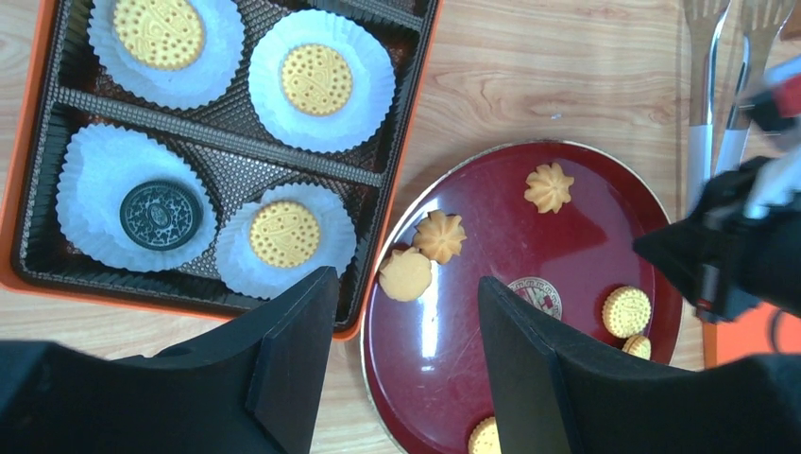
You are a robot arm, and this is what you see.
> Suppose the picture is rotated 270 degrees clockwise. Is the dark red plate at <560, 255> then in the top or bottom half?
top
> Which way should the camera pan to bring the orange box at <15, 281> to the middle of the frame: left or right?
left
